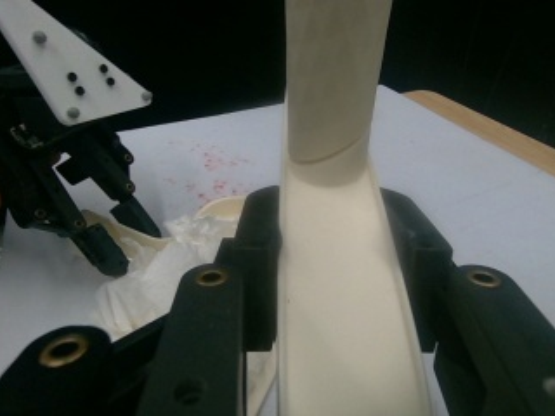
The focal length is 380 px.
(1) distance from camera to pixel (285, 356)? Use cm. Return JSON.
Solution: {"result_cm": 7.2}
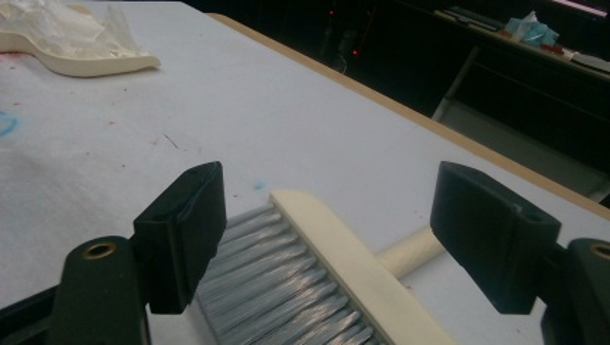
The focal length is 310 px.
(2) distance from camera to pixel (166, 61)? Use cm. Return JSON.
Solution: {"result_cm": 38.5}
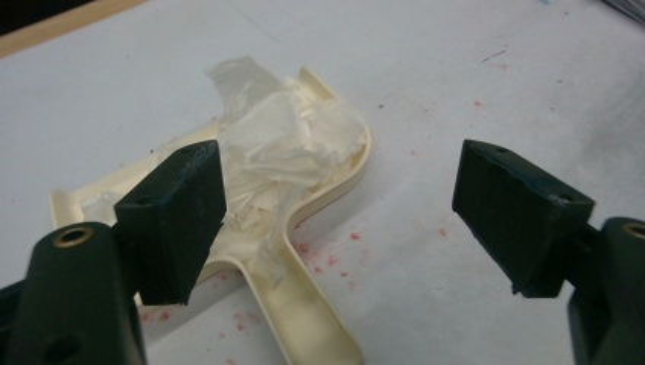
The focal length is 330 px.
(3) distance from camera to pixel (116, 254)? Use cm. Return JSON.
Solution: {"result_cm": 6.6}
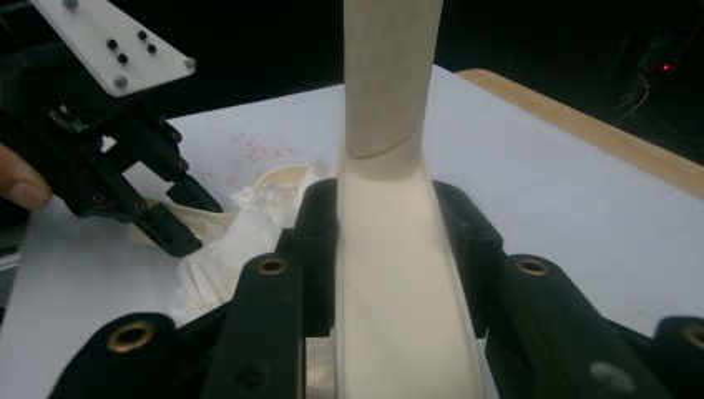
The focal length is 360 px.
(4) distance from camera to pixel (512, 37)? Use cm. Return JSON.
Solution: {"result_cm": 127.4}
